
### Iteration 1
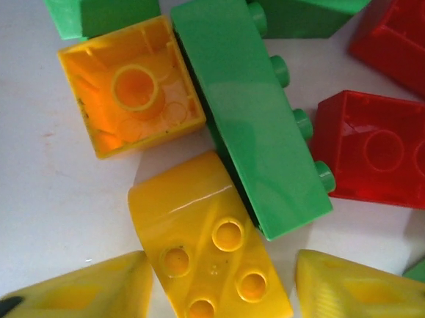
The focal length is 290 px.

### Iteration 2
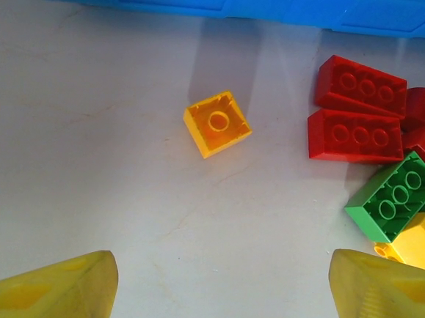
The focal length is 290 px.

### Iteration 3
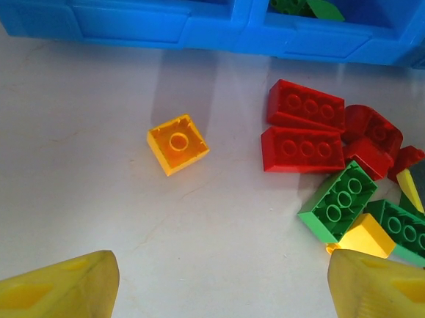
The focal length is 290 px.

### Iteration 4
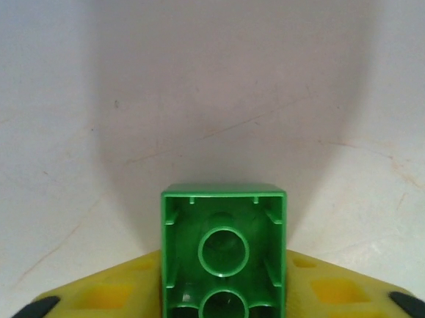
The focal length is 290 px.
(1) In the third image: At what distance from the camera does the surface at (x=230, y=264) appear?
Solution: 20.4 cm
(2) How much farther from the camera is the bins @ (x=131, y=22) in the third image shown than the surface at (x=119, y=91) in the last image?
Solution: 9.2 cm
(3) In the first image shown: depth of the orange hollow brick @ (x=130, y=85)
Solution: 8.4 cm
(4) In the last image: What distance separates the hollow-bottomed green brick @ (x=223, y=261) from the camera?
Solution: 7.9 cm
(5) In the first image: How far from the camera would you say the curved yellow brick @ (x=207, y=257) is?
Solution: 8.2 cm
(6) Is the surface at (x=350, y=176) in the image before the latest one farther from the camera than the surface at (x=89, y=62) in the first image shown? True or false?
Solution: True
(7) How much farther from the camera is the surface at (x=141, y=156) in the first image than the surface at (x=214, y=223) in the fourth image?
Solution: 2.3 cm
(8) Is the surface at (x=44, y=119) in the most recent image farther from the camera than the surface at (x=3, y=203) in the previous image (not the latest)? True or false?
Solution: False
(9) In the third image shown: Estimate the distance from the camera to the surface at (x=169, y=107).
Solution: 22.5 cm
